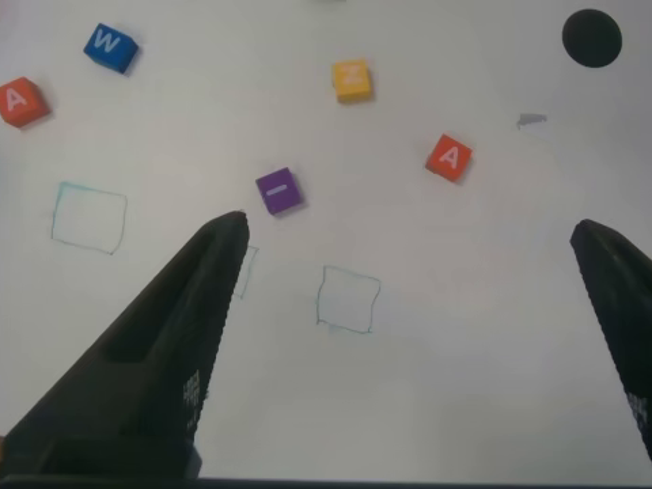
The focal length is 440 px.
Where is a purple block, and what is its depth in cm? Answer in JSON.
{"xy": [277, 188], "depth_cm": 36.7}
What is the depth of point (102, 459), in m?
0.067
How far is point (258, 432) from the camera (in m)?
0.362
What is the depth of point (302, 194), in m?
0.384
